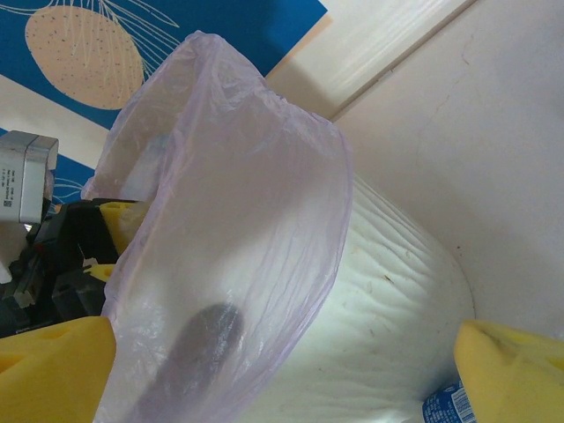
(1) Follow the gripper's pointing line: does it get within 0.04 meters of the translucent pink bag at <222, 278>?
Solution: Yes
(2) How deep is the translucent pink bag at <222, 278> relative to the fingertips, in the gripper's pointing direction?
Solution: Approximately 1.4 inches
